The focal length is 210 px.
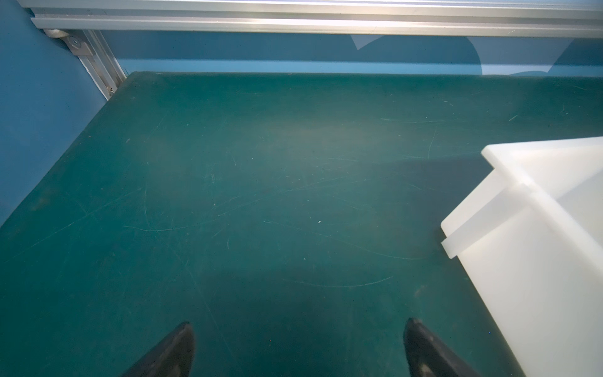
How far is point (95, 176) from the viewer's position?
213 mm

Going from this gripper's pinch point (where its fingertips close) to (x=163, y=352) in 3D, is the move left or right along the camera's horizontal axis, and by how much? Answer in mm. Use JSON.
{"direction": "left", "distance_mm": 46}

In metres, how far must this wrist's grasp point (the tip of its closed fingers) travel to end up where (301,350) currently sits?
0.058

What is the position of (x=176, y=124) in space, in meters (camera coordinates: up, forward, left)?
(0.091, 0.262, 0.152)

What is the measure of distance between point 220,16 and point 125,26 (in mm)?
120

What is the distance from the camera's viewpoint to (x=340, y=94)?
311 mm

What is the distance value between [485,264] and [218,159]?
24.9 centimetres

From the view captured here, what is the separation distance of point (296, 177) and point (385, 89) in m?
0.220

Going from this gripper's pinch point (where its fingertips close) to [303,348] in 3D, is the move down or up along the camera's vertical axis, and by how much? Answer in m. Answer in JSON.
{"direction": "down", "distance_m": 0.038}

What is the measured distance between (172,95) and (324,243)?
29.0 centimetres

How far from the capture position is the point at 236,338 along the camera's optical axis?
0.139 metres

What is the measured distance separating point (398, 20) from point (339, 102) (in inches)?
4.67

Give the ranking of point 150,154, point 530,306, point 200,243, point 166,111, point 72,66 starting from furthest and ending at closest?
1. point 72,66
2. point 166,111
3. point 150,154
4. point 200,243
5. point 530,306

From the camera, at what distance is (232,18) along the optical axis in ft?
0.872

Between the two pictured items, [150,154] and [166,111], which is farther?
[166,111]

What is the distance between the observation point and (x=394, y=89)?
0.322 meters

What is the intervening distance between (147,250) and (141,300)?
0.122 ft

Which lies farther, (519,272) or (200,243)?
(200,243)

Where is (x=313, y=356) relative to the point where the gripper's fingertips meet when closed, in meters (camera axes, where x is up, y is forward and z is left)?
(-0.041, 0.041, -0.011)

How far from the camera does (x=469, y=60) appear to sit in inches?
13.85

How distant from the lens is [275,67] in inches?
13.61

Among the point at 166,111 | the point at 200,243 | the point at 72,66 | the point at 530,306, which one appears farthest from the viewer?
the point at 72,66

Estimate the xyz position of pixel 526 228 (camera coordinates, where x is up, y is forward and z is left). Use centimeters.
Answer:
(-1.3, 11.6, -12.6)

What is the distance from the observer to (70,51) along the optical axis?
30.1 centimetres

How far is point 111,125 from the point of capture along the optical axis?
0.849 feet

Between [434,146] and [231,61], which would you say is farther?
[231,61]

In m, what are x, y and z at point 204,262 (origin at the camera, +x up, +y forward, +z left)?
(-0.044, 0.167, 0.074)
